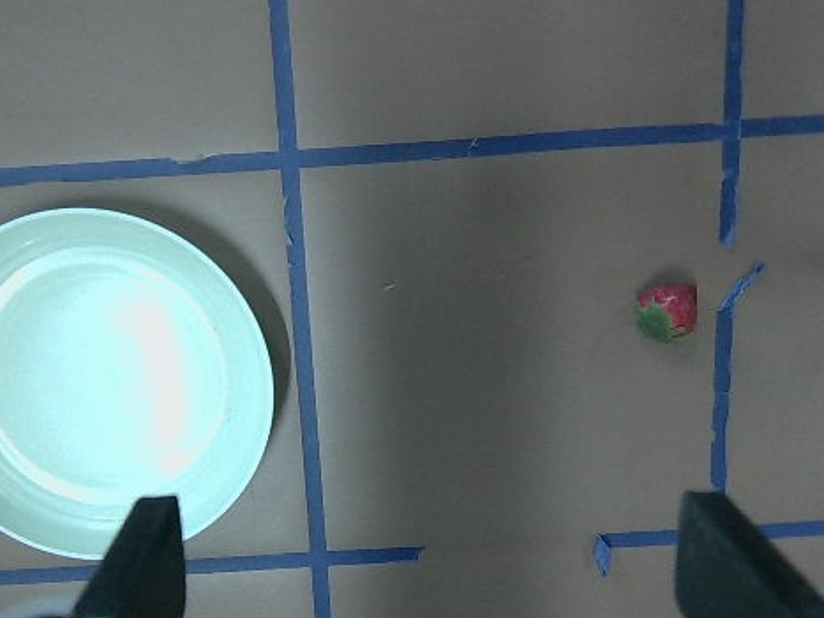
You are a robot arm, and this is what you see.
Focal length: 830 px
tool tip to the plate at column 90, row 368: 13.8 in
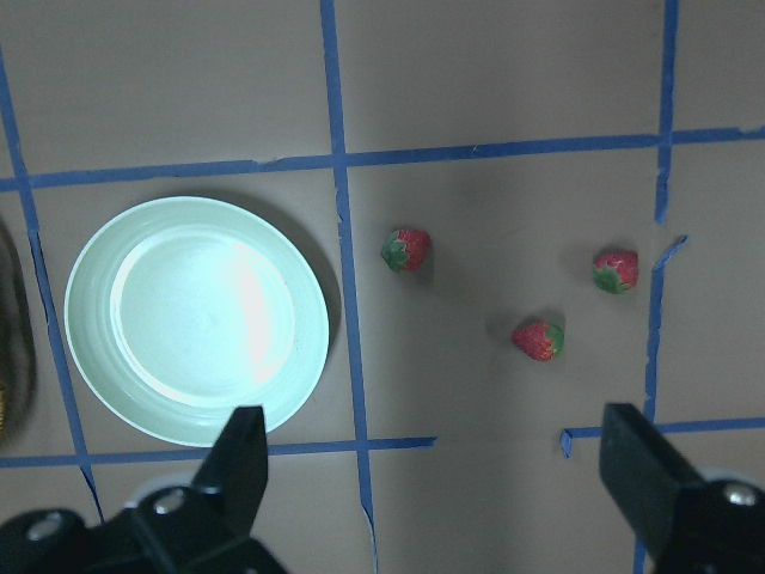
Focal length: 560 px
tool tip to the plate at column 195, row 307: 12.8 in
